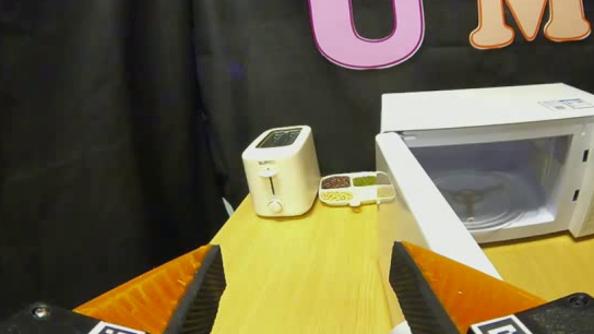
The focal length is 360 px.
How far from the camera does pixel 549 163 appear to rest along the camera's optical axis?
1.580 feet

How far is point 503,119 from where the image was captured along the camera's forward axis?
1.358 ft

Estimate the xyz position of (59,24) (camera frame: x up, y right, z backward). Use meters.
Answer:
(0.249, -0.411, -0.447)

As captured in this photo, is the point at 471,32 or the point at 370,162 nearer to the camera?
the point at 471,32

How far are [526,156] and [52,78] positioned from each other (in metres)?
0.863

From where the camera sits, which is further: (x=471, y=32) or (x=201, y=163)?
(x=201, y=163)

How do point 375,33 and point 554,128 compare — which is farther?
point 375,33

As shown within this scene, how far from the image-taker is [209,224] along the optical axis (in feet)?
3.026

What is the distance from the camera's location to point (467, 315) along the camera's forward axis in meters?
0.093

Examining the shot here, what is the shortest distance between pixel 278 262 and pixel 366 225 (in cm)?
18.5

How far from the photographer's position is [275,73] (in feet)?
2.736

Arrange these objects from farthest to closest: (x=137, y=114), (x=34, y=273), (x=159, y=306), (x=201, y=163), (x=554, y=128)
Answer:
(x=201, y=163) → (x=137, y=114) → (x=34, y=273) → (x=554, y=128) → (x=159, y=306)

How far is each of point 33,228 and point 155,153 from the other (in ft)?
1.132

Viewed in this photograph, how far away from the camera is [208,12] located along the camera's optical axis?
766mm

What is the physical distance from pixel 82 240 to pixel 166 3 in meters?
0.606

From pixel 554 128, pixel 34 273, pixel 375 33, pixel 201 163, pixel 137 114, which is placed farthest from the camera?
pixel 201 163

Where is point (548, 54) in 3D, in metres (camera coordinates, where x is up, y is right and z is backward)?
(0.272, 0.613, -0.642)

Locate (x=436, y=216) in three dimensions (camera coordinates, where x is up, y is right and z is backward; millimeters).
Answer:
(-43, 96, -230)

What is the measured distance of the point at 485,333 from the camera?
0.074m

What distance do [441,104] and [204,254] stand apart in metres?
0.504

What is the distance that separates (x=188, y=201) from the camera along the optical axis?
0.838 metres

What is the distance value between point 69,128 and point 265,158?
1.195 feet

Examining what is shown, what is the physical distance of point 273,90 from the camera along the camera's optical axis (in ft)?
2.807
